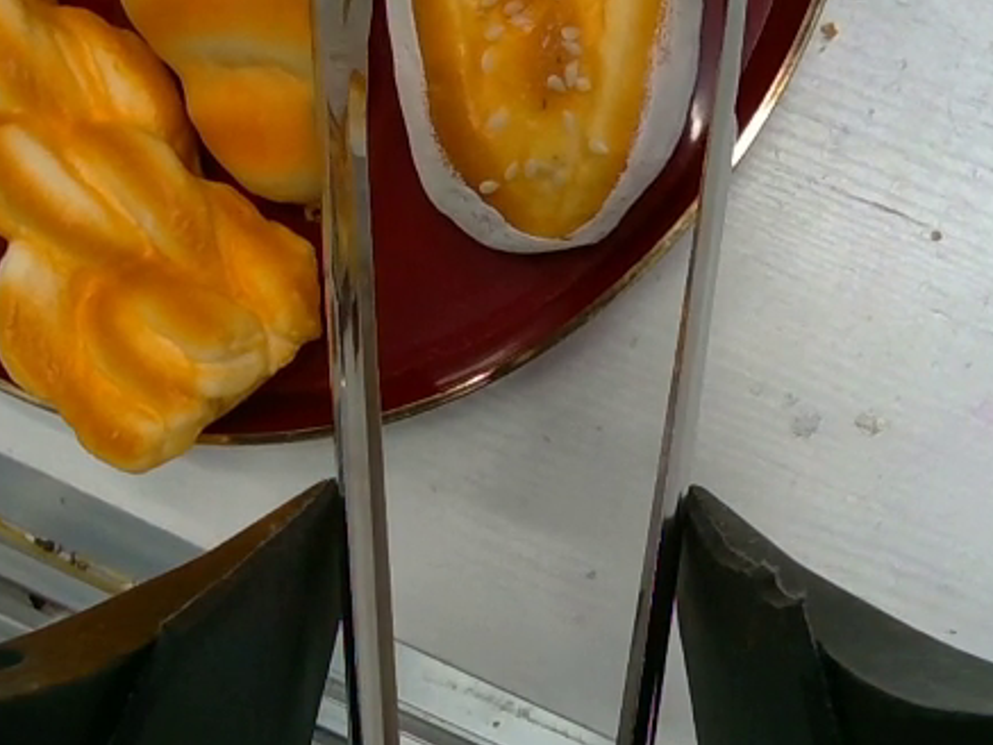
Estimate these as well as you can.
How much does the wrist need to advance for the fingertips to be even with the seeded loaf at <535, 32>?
Roughly 0.089 meters.
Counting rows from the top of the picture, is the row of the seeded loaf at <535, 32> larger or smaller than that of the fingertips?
The row number is smaller for the seeded loaf at <535, 32>.
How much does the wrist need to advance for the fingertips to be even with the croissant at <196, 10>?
Roughly 0.109 meters.
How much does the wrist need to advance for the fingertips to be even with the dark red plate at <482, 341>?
Roughly 0.073 meters.
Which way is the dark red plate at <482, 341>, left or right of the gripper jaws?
Left, I think.
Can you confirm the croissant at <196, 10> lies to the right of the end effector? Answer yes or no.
No
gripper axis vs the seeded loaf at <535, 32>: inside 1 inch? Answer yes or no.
No
